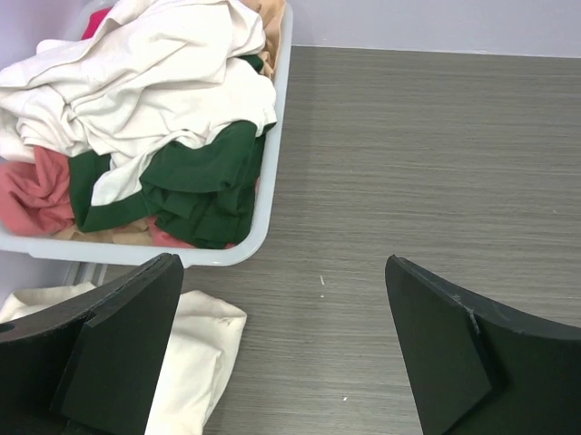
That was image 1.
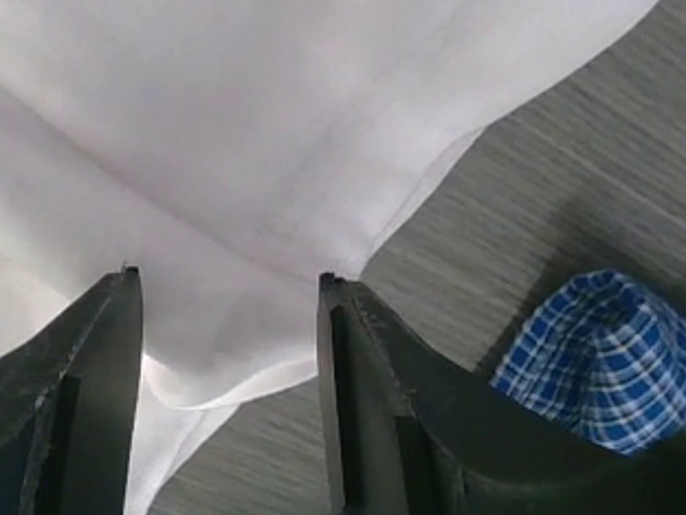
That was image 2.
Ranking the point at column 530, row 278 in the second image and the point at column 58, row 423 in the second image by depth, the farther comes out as the point at column 530, row 278 in the second image.
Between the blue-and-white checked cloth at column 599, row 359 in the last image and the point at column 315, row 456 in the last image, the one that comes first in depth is the blue-and-white checked cloth at column 599, row 359 in the last image.
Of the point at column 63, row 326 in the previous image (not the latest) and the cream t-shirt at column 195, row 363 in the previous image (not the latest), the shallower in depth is the point at column 63, row 326 in the previous image (not the latest).
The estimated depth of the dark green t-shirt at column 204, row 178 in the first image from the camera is 30.6 cm.
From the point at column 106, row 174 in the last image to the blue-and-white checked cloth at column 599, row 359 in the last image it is 11.0 cm.
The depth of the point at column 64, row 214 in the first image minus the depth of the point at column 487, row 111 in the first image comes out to -14.7 cm.
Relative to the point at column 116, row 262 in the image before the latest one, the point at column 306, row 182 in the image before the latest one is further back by 14.9 cm.
